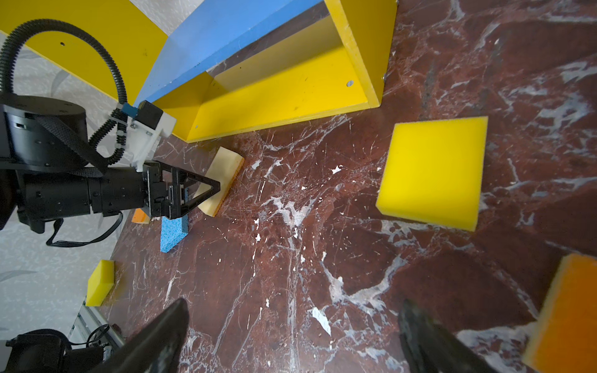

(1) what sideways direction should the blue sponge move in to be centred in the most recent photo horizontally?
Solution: Right
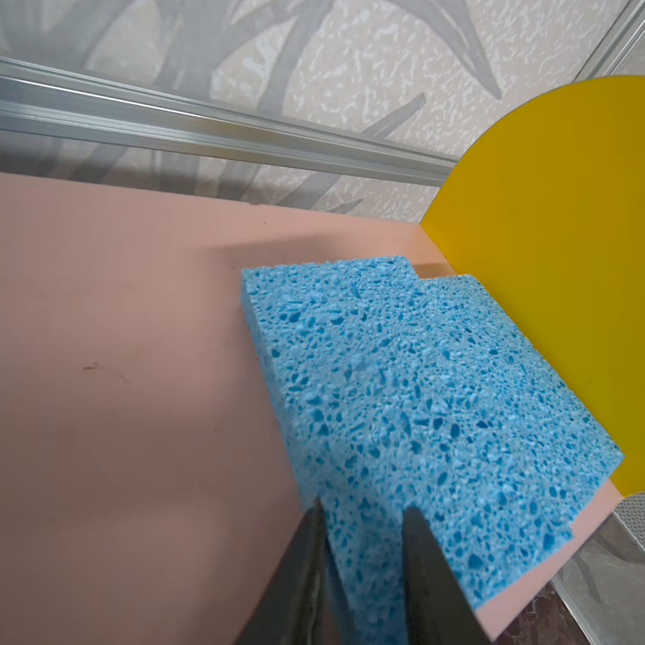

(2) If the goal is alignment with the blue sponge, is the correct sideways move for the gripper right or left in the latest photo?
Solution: Right
